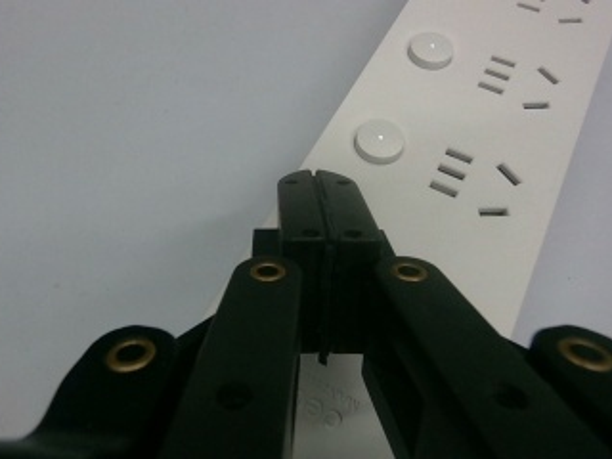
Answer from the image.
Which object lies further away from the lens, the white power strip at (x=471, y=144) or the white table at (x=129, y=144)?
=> white table
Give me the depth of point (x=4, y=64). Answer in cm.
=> 18.2
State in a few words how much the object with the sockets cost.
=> Can't tell from the photo.
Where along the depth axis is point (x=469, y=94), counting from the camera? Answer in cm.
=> 13.4
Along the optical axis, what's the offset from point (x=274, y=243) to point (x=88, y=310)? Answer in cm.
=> 4.2
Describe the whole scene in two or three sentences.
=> A black robotic gripper with its jaws closed reaches in from the bottom of the view. Beneath and beyond it, a white power strip with sockets and round white buttons lies diagonally on a plain, pale surface.
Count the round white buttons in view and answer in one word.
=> Two
